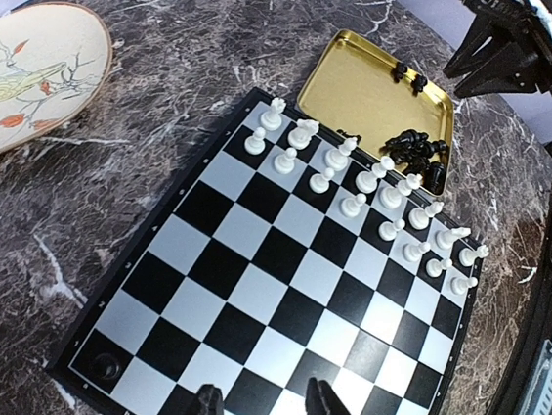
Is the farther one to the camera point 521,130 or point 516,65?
point 521,130

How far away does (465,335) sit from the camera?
0.274 metres

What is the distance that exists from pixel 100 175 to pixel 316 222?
0.566 feet

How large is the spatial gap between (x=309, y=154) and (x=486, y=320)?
0.249 m

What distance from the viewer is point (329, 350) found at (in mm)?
219

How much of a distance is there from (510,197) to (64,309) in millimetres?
500

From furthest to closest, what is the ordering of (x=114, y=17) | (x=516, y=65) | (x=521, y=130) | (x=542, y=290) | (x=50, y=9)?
(x=521, y=130)
(x=542, y=290)
(x=114, y=17)
(x=50, y=9)
(x=516, y=65)

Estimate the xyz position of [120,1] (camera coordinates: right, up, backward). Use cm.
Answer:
(-18.0, 24.6, -31.7)

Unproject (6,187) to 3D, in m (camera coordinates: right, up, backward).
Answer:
(-0.216, 0.018, -0.209)

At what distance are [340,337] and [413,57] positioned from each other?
15.57 inches

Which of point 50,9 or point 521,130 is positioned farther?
point 521,130

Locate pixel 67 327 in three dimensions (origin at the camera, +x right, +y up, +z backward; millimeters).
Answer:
(-143, -82, -190)

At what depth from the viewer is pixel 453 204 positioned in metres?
0.331

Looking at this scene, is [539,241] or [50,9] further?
[539,241]

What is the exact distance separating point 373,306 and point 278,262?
8.2 cm

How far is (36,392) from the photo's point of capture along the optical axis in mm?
164

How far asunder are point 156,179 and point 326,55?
241 mm

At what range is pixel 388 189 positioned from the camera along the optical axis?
0.277 m

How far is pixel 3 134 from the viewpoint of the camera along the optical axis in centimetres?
21.2

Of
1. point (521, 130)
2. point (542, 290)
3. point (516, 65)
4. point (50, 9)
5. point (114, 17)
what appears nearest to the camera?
point (516, 65)

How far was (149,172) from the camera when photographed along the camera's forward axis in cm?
25.0

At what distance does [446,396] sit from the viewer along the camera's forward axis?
246 millimetres

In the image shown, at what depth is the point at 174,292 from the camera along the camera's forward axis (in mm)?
206
